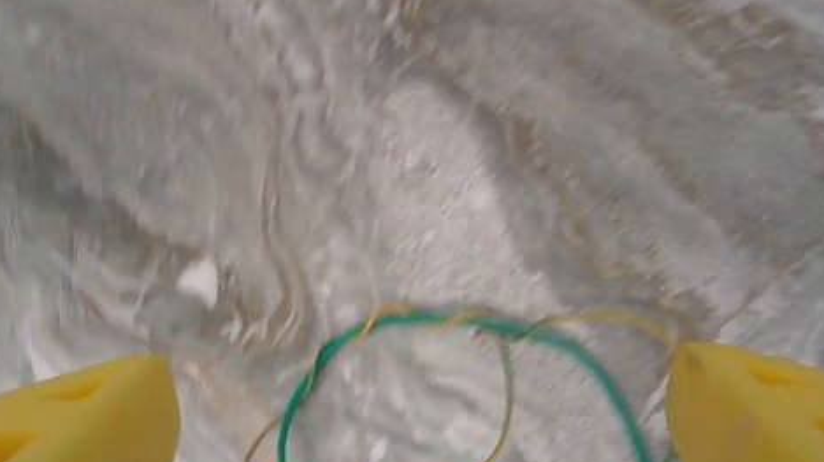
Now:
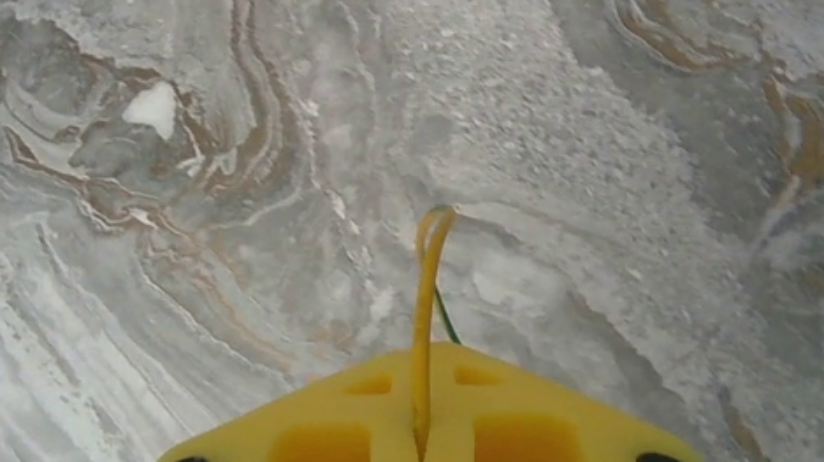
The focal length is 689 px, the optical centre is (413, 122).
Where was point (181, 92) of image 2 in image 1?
[222, 268]
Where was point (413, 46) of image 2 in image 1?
[403, 245]
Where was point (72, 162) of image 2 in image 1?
[135, 322]
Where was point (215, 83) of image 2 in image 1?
[249, 262]
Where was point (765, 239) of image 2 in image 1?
[648, 415]
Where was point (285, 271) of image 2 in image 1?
[306, 421]
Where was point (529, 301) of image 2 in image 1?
[484, 453]
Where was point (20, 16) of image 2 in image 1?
[86, 190]
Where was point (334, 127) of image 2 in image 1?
[343, 306]
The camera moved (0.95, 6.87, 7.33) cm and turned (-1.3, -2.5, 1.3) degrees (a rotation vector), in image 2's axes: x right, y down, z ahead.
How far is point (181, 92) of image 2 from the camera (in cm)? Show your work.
In image 1: (222, 268)
Lens distortion: small
With the camera's turn undone = (222, 268) rotated by (1.3, 2.5, -1.3) degrees = (258, 254)
Shift in y = 254 - 92 = 162 px
Pixels from centre = 254 - 122 = 132 px
Depth = (focal length * move down - pixels from centre * move ahead) / shift = (689 * 6.87 - 132 * 7.33) / 162 = (4733.43 - 967.56) / 162 = 3765.87 / 162 = 23.2 cm
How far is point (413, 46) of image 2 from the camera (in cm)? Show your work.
In image 1: (403, 245)
Lens distortion: small
With the camera's turn undone = (403, 245) rotated by (1.3, 2.5, -1.3) degrees = (436, 229)
Shift in y = 229 - 46 = 183 px
Pixels from centre = 229 - 122 = 107 px
Depth = (focal length * move down - pixels from centre * move ahead) / shift = (689 * 6.87 - 107 * 7.33) / 183 = (4733.43 - 784.31) / 183 = 3949.12 / 183 = 21.6 cm
